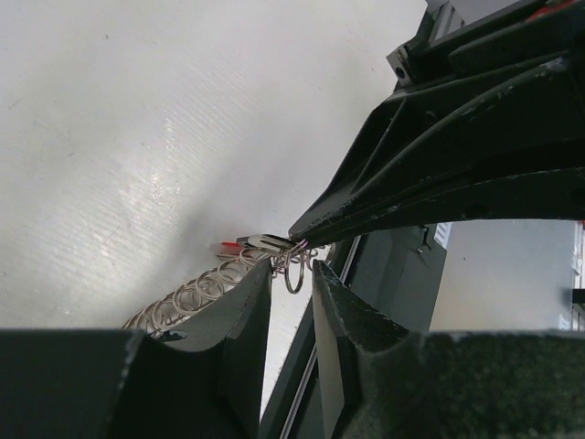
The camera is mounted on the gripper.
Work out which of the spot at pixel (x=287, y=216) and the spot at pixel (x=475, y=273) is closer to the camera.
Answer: The spot at pixel (x=287, y=216)
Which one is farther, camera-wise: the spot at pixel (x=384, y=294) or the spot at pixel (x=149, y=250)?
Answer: The spot at pixel (x=384, y=294)
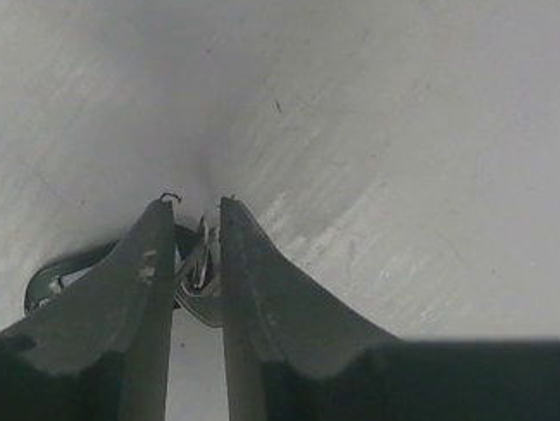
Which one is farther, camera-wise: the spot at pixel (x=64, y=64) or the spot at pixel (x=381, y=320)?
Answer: The spot at pixel (x=381, y=320)
